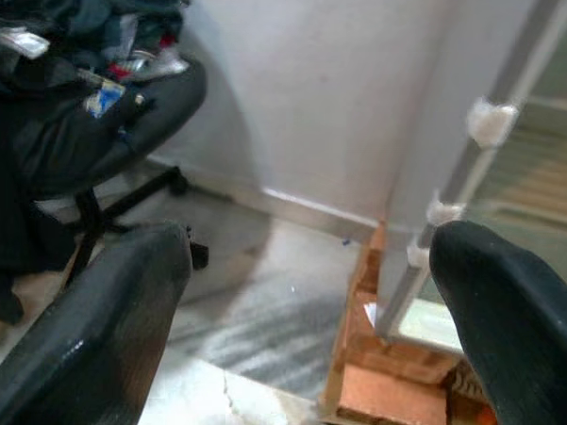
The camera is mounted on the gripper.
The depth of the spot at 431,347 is 627 mm.
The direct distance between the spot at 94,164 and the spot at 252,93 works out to 454 mm.
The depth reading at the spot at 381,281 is 701 mm.
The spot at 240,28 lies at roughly 844 mm from the camera.
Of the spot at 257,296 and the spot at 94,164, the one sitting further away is the spot at 257,296.
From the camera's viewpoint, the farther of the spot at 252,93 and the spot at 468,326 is the spot at 252,93.
